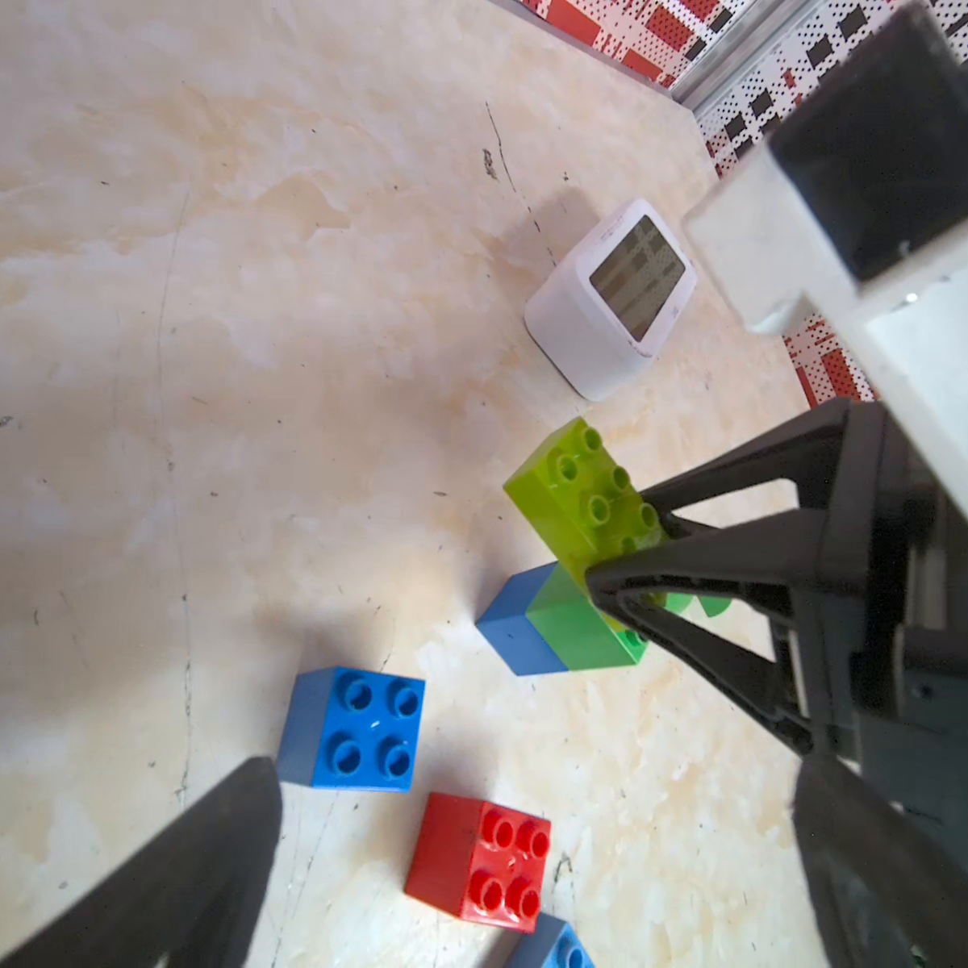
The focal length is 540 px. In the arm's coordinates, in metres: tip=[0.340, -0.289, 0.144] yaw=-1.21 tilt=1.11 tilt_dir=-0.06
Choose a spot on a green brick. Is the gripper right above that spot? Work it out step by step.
Green brick: pixel (573, 627)
Where the gripper would land: (339, 786)
Error right in the image: about 0.073 m
Error up in the image: about 0.049 m
Image right, in the arm's axes = (cos(yaw), sin(yaw)) = (cos(-1.21), sin(-1.21)) = (0.353, -0.936)
Image up, in the arm's axes = (-sin(yaw), cos(yaw)) = (0.936, 0.353)
Move = error right * image right + error up * image up = 0.073 * (0.353, -0.936) + 0.049 * (0.936, 0.353) = (0.072, -0.051) m
Goal = tip + move = (0.340, -0.289) + (0.072, -0.051) = (0.412, -0.340) m
Length of the move = sqrt(0.072^2 + (-0.051)^2) = 0.088 m
Lined up (within 0.02 m)? 0.088 >= 0.02, so no
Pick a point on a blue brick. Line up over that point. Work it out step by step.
Blue brick: pixel (353, 717)
Where the gripper would land: (339, 786)
Error right in the image: about 0.001 m
Error up in the image: about 0.018 m
Image right, in the arm's axes = (cos(yaw), sin(yaw)) = (cos(-1.21), sin(-1.21)) = (0.353, -0.936)
Image up, in the arm's axes = (-sin(yaw), cos(yaw)) = (0.936, 0.353)
Move = error right * image right + error up * image up = 0.001 * (0.353, -0.936) + 0.018 * (0.936, 0.353) = (0.017, 0.005) m
Goal = tip + move = (0.340, -0.289) + (0.017, 0.005) = (0.357, -0.284) m
Length of the move = sqrt(0.017^2 + 0.005^2) = 0.018 m
Lined up already (within 0.02 m)? 0.018 < 0.02, so yes
